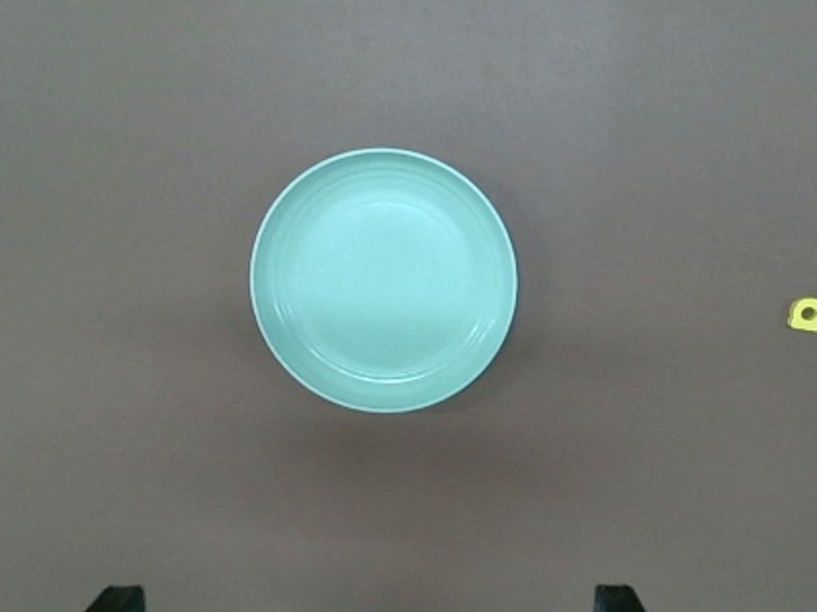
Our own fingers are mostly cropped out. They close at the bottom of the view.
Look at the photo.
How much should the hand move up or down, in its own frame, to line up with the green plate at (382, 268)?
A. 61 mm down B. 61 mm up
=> B. 61 mm up
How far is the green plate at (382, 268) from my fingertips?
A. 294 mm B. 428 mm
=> B. 428 mm
